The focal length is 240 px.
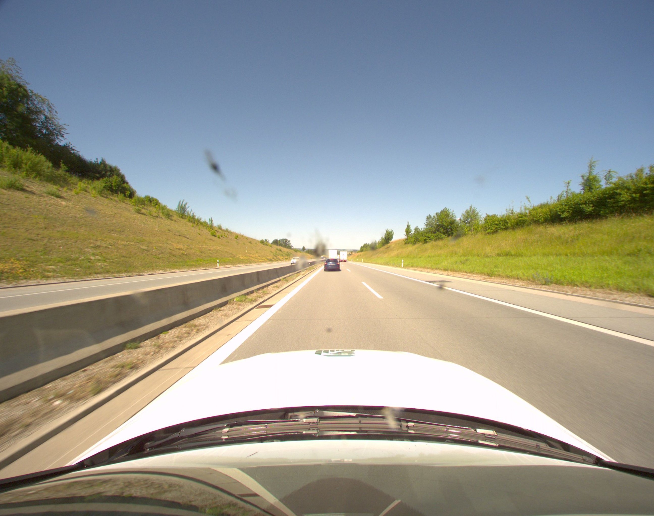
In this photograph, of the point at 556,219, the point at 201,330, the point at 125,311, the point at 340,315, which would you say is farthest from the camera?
the point at 556,219

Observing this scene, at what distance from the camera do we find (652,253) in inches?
409

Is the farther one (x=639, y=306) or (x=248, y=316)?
(x=639, y=306)

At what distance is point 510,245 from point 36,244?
3669 cm

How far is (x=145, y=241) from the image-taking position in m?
31.8

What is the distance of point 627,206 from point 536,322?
58.7 feet

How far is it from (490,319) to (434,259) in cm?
2645

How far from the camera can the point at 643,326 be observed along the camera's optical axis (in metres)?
5.16

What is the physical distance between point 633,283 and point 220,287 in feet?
48.7

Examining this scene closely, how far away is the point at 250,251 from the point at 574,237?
63.2 meters

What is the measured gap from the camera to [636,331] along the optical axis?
4.82 metres

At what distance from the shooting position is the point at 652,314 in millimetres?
6281

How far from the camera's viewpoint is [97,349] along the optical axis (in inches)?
139

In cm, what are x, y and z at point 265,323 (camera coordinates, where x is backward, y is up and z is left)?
(-571, -154, 154)

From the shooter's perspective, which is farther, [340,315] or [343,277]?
[343,277]

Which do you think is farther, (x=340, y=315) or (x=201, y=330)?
(x=340, y=315)

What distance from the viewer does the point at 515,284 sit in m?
13.2

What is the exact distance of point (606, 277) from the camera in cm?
1009

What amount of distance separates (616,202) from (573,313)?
16.2 m

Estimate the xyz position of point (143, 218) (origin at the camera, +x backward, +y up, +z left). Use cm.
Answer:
(-4379, 672, 3367)

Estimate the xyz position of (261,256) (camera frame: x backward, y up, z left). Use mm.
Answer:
(-72130, 103, 20569)

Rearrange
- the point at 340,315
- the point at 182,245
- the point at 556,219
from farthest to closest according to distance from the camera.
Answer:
the point at 182,245 > the point at 556,219 > the point at 340,315

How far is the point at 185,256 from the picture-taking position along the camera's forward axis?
34543 millimetres
